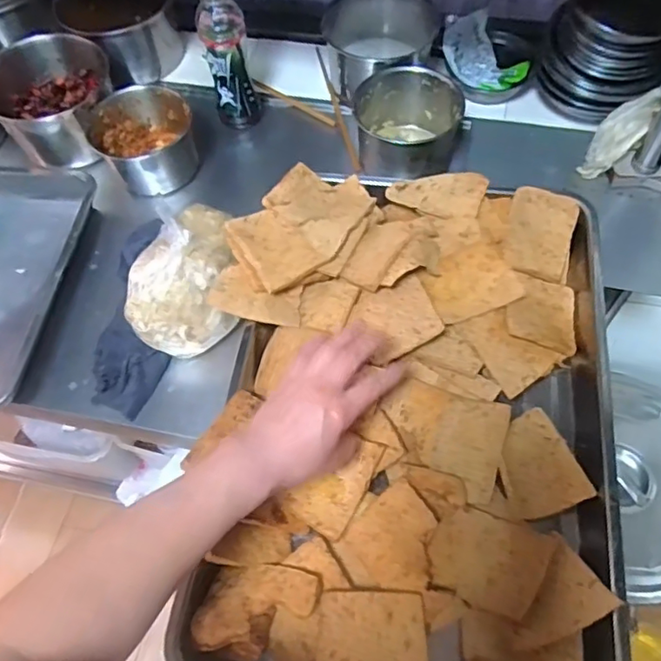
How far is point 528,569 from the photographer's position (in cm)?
52.1

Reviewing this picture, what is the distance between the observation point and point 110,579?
0.36 meters

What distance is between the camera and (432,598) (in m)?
0.49

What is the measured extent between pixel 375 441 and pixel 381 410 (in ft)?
0.10

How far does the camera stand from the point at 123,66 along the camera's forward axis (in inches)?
40.56

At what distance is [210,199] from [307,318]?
17.57 inches

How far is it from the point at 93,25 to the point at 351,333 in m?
0.87

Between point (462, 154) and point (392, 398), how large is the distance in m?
0.52

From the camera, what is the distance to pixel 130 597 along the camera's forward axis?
0.36 meters

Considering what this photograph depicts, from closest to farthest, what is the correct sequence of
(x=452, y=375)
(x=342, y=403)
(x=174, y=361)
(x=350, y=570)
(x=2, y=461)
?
1. (x=342, y=403)
2. (x=350, y=570)
3. (x=452, y=375)
4. (x=174, y=361)
5. (x=2, y=461)

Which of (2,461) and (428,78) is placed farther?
(2,461)

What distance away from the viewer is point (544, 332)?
0.62 meters

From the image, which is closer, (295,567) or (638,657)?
(295,567)

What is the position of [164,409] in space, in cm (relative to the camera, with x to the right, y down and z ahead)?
(-21.5, 10.4, 75.4)

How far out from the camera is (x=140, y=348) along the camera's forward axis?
76.7cm

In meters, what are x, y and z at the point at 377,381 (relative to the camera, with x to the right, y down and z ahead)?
(0.042, 0.046, 0.511)

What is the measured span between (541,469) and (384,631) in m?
0.22

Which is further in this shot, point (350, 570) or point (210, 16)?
point (210, 16)

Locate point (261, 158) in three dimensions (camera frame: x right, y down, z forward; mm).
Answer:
(-121, -302, 1047)

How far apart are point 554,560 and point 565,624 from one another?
57 mm

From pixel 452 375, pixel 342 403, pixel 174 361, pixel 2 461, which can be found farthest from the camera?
pixel 2 461

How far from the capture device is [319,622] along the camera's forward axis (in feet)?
1.65

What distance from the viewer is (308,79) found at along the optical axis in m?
1.05
